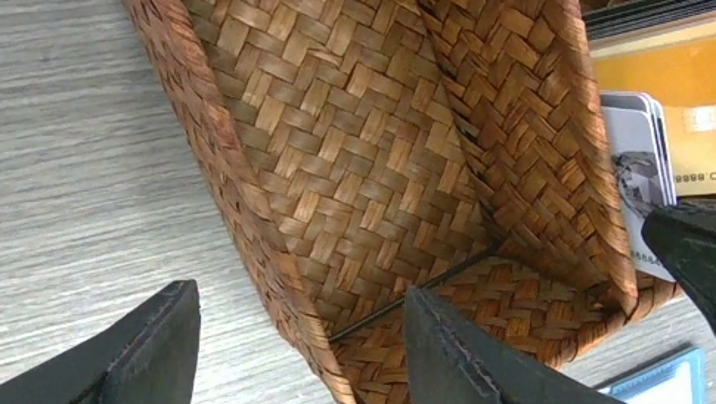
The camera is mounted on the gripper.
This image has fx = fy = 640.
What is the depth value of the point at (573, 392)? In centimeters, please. Depth: 8.4 cm.
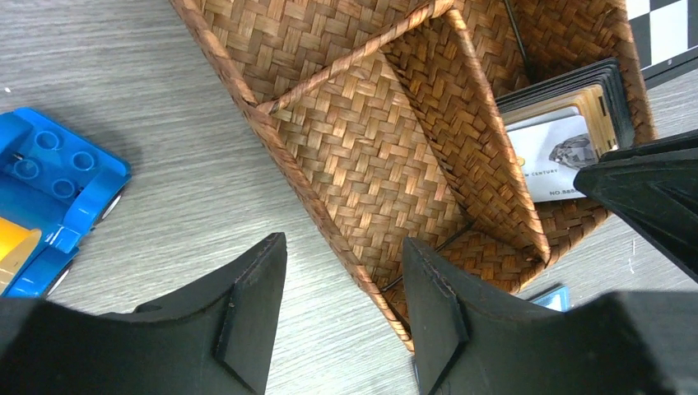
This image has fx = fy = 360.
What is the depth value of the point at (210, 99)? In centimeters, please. Depth: 19.9 cm.
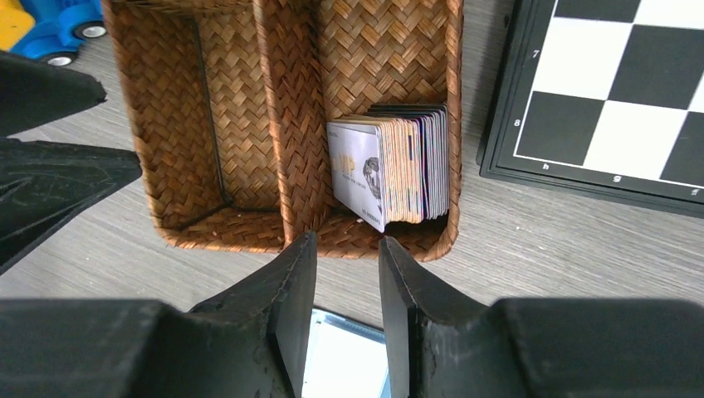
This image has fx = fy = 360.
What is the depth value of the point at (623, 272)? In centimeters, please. Depth: 23.9 cm.
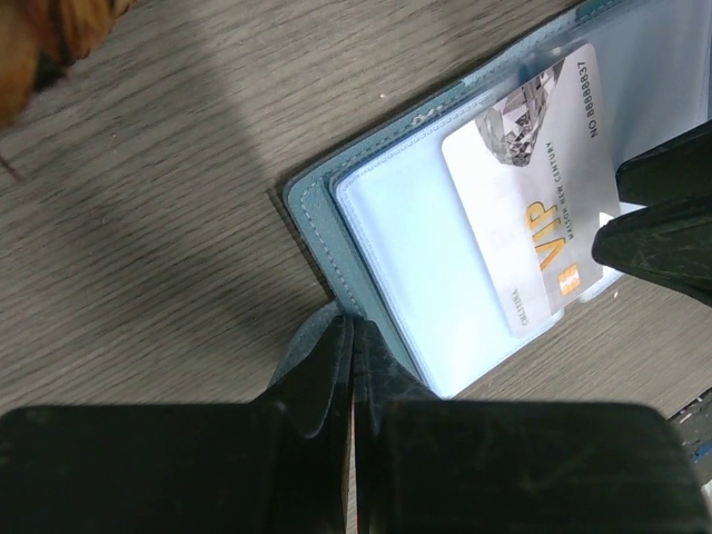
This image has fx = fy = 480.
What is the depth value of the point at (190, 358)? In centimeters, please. Depth: 13.5 cm.
